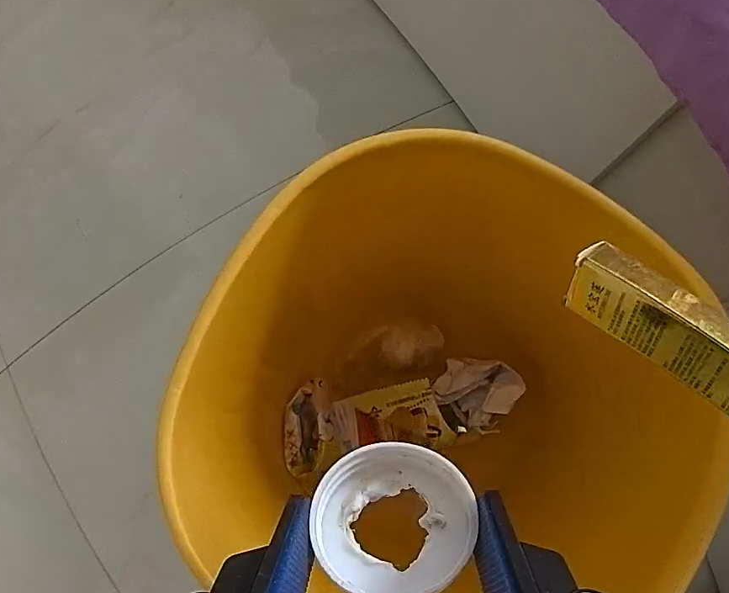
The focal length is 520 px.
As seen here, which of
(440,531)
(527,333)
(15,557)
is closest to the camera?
(440,531)

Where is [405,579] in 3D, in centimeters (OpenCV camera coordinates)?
(0.9, 6.5, 10.7)

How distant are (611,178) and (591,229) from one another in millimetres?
274

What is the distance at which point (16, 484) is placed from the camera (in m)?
0.519

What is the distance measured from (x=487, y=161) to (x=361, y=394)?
8.35 inches

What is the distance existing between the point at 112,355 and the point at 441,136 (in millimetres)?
502

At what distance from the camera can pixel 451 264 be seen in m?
0.313

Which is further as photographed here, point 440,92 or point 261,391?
point 440,92

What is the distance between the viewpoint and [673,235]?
0.382 metres

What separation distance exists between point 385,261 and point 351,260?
1.18 inches

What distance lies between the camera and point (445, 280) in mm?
340

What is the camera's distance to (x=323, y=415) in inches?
14.01

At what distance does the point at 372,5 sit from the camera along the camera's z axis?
66.2 cm

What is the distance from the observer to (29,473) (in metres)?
0.522

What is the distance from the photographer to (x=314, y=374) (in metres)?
0.361

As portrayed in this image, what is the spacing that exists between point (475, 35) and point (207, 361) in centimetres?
46.3

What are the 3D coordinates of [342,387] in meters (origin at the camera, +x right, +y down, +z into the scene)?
(-0.016, 0.066, 0.374)

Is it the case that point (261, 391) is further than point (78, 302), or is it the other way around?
point (78, 302)

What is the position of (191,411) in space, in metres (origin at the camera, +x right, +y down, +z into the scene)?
(-0.067, 0.042, 0.187)

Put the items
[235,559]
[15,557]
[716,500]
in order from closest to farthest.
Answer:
[235,559] → [716,500] → [15,557]

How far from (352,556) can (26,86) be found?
2.795ft

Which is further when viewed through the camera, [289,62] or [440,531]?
[289,62]

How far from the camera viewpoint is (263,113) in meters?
0.621
